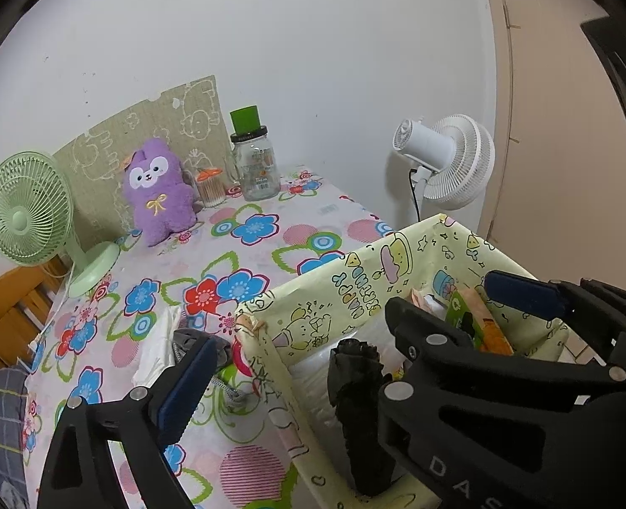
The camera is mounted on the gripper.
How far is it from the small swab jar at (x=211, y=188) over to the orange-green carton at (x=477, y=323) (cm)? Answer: 51.5 cm.
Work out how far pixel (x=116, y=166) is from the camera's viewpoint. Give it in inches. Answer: 17.3 in.
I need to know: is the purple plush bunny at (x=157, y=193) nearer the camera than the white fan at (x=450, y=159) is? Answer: Yes.
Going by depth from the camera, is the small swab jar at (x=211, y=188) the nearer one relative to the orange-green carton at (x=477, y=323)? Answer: No.
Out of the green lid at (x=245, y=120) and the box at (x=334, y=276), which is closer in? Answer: The box.
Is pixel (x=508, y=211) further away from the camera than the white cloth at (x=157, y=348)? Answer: Yes.
